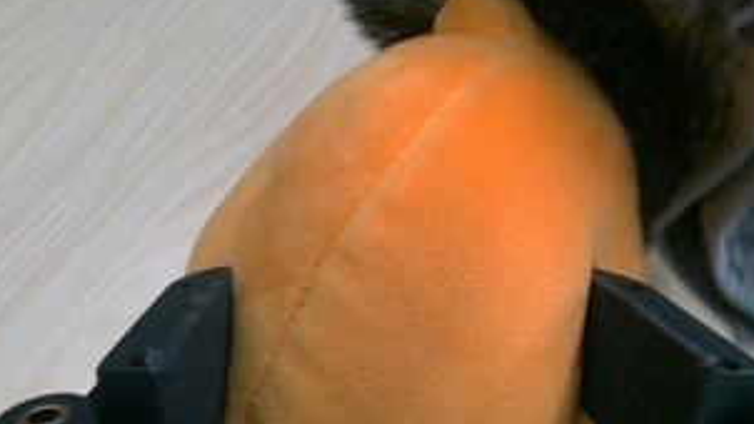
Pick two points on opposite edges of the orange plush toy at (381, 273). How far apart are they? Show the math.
Real span ≈ 7.7 cm
Edge pixels: (190, 267), (587, 281)
Apparent span = √((587 - 190)² + (281 - 267)²) = 397 px
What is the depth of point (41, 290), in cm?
20.7
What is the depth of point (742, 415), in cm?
6.6
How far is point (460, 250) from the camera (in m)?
0.081
